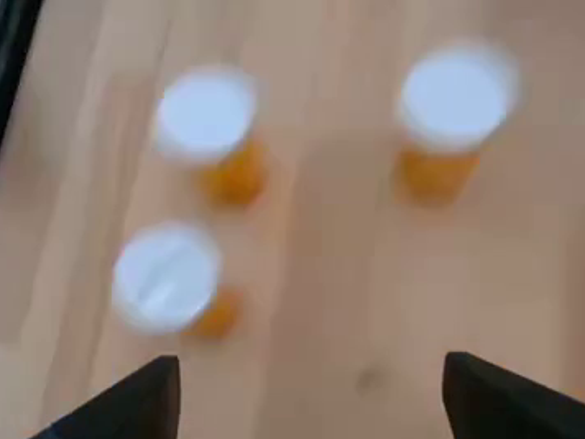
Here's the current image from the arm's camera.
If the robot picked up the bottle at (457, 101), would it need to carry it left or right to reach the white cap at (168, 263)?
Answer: left
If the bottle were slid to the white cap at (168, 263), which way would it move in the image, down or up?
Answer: down
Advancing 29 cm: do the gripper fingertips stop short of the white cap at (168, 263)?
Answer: no
